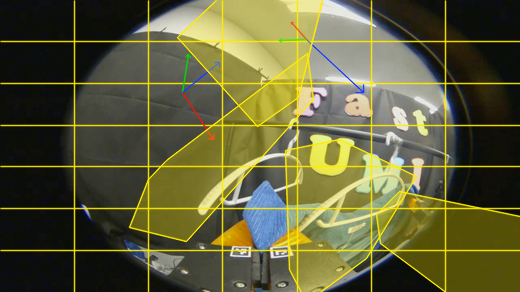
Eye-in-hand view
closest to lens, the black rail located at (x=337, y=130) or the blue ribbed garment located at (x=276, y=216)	The blue ribbed garment
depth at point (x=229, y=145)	438 millimetres
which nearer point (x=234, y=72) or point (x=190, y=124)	Point (x=190, y=124)
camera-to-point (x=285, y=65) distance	2388 millimetres
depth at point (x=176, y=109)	665 millimetres
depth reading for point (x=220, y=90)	913 millimetres
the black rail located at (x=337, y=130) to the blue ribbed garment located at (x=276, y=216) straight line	240 millimetres
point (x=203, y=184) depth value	807 millimetres
